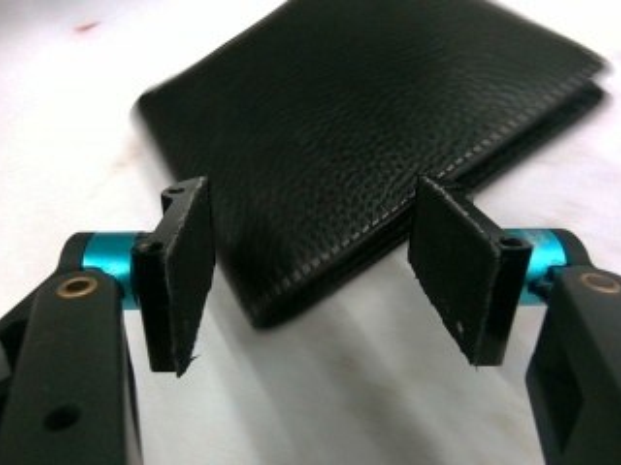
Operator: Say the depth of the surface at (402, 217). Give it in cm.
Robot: 10 cm.
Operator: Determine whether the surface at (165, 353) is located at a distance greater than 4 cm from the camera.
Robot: Yes.
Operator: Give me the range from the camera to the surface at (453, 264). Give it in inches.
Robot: 3 in.
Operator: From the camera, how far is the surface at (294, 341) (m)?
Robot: 0.11 m.
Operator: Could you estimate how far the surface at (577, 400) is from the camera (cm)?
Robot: 7 cm.
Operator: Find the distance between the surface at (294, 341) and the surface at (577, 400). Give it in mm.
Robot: 63 mm.
